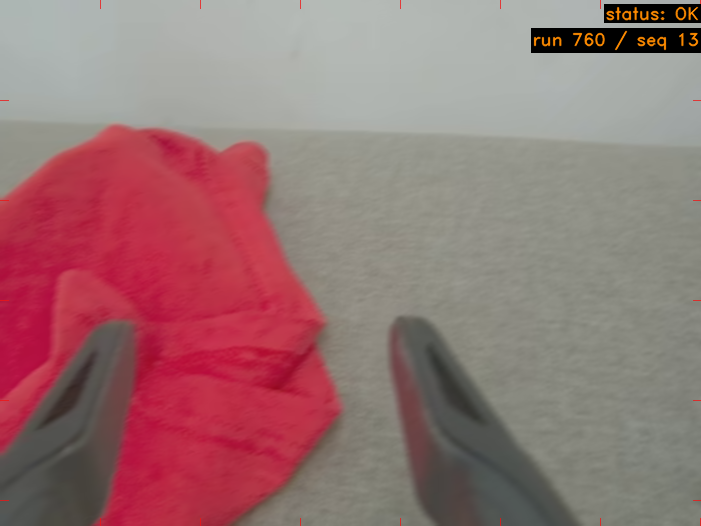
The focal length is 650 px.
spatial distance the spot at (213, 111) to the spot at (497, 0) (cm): 23.0
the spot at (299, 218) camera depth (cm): 28.3
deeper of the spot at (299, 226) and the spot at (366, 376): spot at (299, 226)
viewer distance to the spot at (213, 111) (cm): 53.7
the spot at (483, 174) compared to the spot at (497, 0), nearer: spot at (483, 174)
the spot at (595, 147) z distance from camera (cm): 35.7
